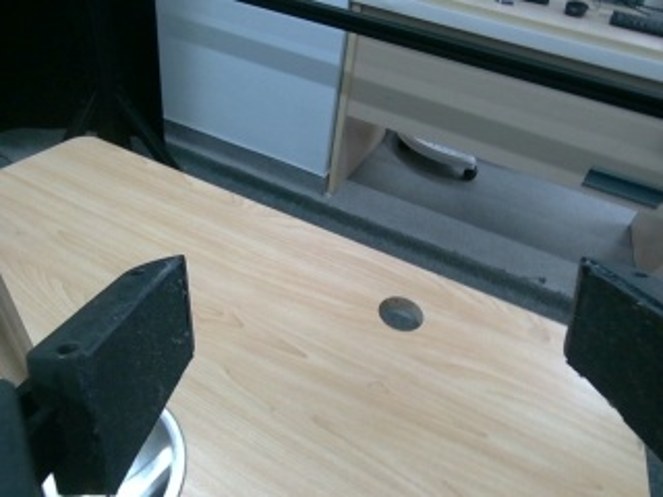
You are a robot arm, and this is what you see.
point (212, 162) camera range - 1.8 m
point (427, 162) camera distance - 2.0 m
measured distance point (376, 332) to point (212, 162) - 1.5 m
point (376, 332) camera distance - 0.5 m
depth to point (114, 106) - 1.5 m
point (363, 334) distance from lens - 0.5 m
